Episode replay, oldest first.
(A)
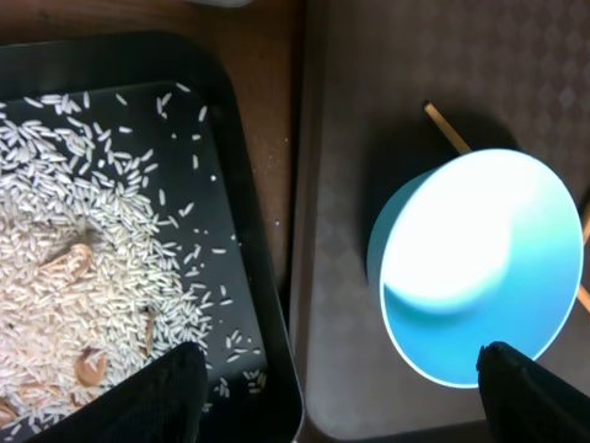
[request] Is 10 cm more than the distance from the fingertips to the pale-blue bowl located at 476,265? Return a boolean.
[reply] False
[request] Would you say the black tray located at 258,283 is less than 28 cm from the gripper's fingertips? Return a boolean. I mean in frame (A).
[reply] True
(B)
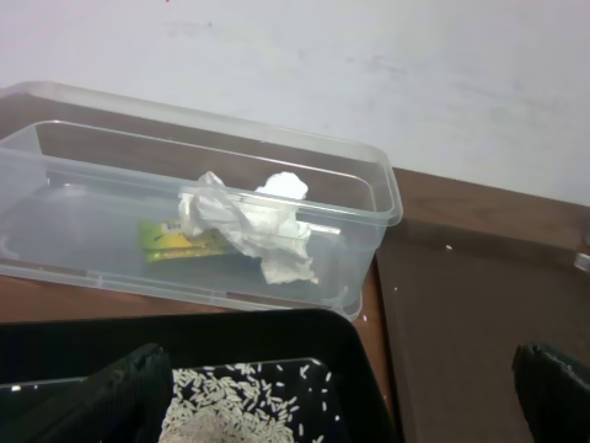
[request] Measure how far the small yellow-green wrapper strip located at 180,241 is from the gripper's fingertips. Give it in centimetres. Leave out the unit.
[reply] 23
